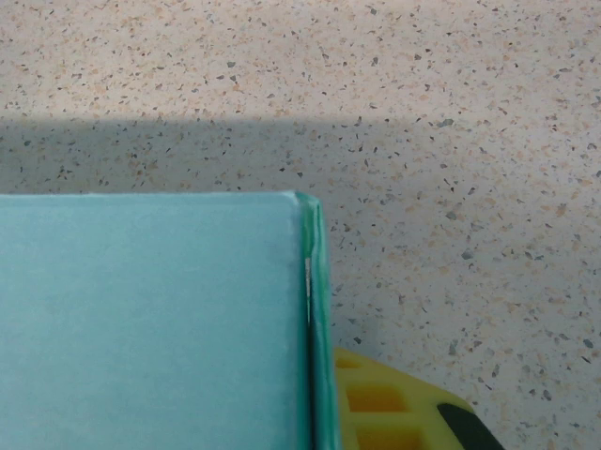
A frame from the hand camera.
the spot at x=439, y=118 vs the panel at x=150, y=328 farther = the spot at x=439, y=118
